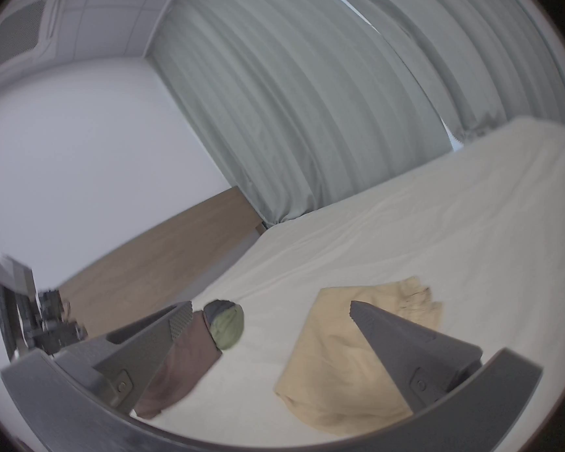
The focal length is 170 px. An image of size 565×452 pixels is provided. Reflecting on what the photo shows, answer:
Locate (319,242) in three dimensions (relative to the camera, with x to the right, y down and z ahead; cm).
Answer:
(15.5, 6.7, 69.8)

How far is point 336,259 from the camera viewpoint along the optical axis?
51.9cm

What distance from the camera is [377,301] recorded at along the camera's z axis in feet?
0.847

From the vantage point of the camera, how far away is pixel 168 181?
3.411 feet

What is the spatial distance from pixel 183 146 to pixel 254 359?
4.995ft

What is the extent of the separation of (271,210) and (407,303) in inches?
48.96

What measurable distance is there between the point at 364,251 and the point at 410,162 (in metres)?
0.736

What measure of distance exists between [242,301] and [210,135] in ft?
4.338

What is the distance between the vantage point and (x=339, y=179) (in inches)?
41.34

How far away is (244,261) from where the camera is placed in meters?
0.985

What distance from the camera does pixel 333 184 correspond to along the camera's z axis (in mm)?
1079

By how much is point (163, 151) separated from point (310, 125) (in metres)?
1.113

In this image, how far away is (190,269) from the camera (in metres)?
0.925

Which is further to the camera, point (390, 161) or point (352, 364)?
point (390, 161)

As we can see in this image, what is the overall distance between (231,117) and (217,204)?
691mm

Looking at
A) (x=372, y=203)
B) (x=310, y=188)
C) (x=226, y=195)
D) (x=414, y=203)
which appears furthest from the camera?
(x=226, y=195)

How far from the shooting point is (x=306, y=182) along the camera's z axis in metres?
1.140

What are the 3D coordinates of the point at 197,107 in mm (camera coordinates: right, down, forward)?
(-728, -1030, 1167)

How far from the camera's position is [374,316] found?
0.070m

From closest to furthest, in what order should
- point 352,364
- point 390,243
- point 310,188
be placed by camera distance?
point 352,364
point 390,243
point 310,188

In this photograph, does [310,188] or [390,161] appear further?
[310,188]

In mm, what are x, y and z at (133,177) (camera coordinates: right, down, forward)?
(-995, -318, 858)

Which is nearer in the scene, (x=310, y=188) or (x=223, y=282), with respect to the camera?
(x=223, y=282)
